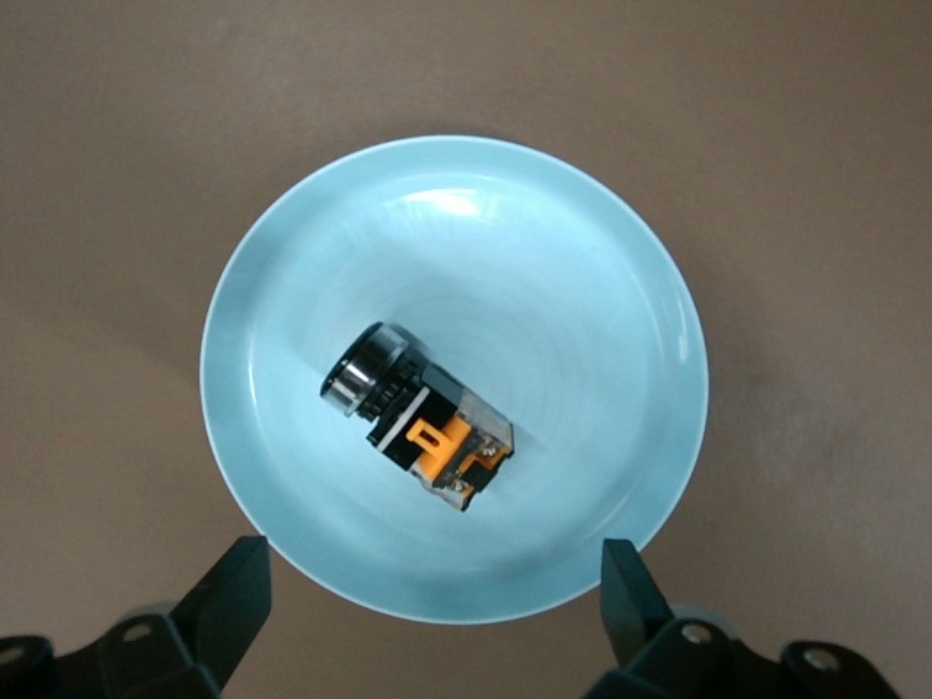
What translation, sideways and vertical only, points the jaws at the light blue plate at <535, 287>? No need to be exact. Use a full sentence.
Getting the TCP in line with the light blue plate at <535, 287> takes 1 inch to the right and 3 inches up.
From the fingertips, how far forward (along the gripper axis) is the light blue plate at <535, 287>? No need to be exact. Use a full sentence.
The approach depth from the fingertips to the light blue plate at <535, 287> is about 2 inches.
